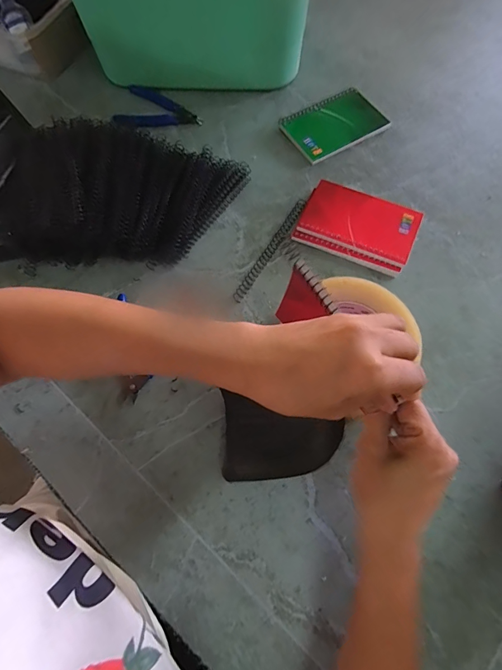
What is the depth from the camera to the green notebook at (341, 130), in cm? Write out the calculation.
Edge pixels: (293, 143), (373, 105)
Real size across the view ≈ 12.2 cm
Size in pixels = √((373 - 293)² + (143 - 105)²) = 89 px
Focal length ≈ 370 px
Distance = focal length · real size / size in pixels = 370 · 12.2 / 89 = 50.7 cm
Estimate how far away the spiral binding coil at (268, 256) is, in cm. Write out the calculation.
Edge pixels: (305, 201), (235, 301)
Real size across the view ≈ 14.4 cm
Size in pixels = √((305 - 235)² + (301 - 201)²) = 122 px
Distance = focal length · real size / size in pixels = 370 · 14.4 / 122 = 43.7 cm
